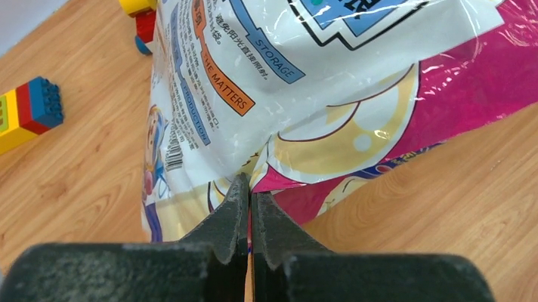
The fingertips would draw even with the blue brick at column 46, row 107 after a forward move of 8.7 inches.
